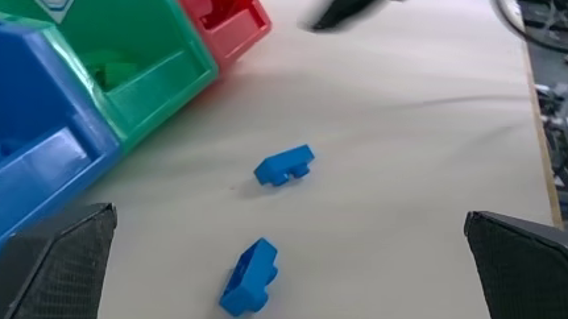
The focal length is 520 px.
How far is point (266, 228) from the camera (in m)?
0.262
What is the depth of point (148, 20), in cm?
34.1
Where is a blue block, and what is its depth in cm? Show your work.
Location: (287, 164)
Edge pixels: (255, 177), (314, 157)
Span in the image = sqrt((314 - 255)**2 + (177 - 157)**2) = 62 px
Physical span ~ 3.5 cm
Distance from the camera = focal length * physical span / span in the image = 520 * 3.5 / 62 = 29.4 cm
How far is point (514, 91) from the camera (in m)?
0.447
